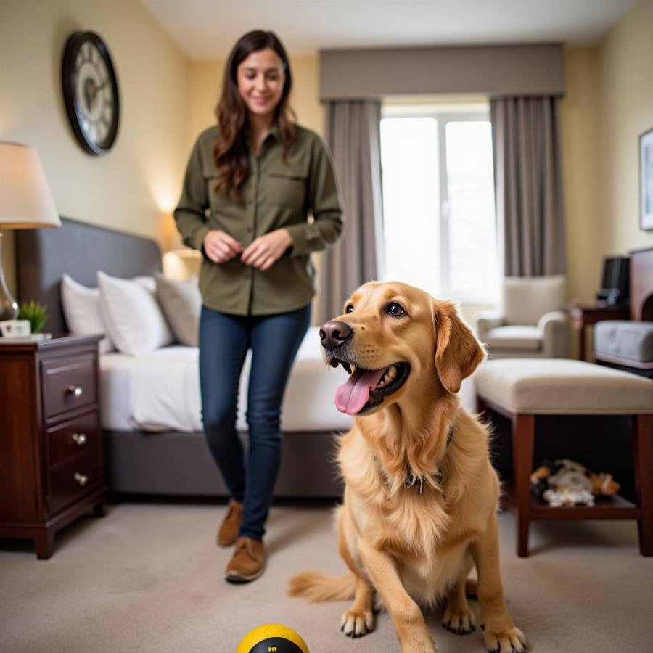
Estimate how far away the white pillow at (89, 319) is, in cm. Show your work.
Edge pixels: (64, 274), (110, 351)
Physical size ≈ 41.8 cm
Size in the image = √((110 − 64)² + (351 − 274)²) = 90 px
Focal length ≈ 610 px
Distance = focal length × physical size ÷ size in the image = 610 × 41.8 ÷ 90 = 283.3 cm
